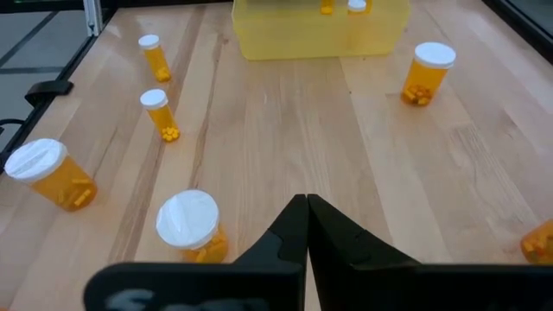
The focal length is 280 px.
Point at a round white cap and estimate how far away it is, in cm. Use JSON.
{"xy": [435, 54], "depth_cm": 31.6}
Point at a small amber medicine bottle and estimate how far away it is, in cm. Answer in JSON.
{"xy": [149, 42], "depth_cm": 36.5}
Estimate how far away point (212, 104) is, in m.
0.38
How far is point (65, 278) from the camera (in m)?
0.24
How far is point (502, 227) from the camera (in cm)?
25.5
